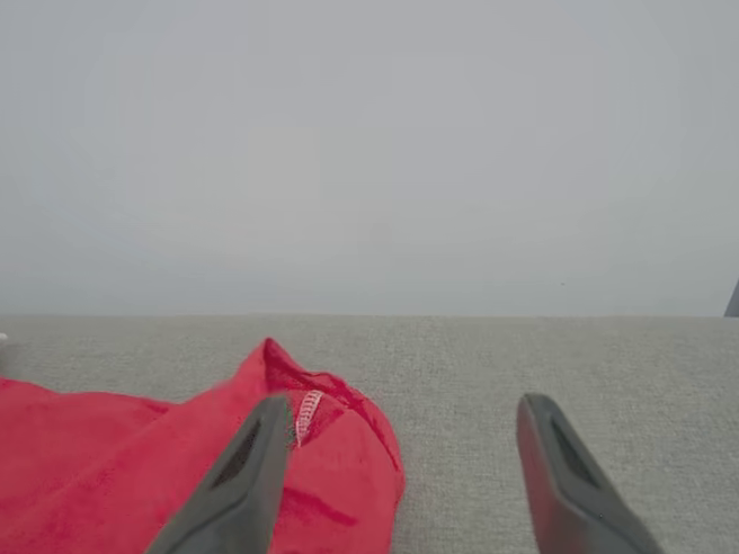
(1) Of the spot at (21, 404) and the pale wall located at (346, 103), which one is farther from the camera?
A: the spot at (21, 404)
B: the pale wall located at (346, 103)
Solution: B
(2) Please report the distance between the lens and the spot at (172, 461).
A: 0.249 metres
B: 0.461 metres
Solution: A
(3) Not the pixel distance, the real one: how far is the pale wall located at (346, 103) from the spot at (441, 14)?
A: 0.445 metres
B: 0.097 metres
C: 0.208 metres
D: 0.045 metres
Solution: B
(4) Which sits in front relative to the camera, the spot at (579, 314) or the spot at (623, 369)?
A: the spot at (579, 314)
B: the spot at (623, 369)
Solution: B
(5) What's the depth of the spot at (441, 14) in this frame?
A: 0.235 metres
B: 0.410 metres
C: 0.077 metres
D: 0.135 metres
Solution: B
(6) For this image, determine the depth of the spot at (582, 340).
A: 0.343 metres
B: 0.555 metres
Solution: A
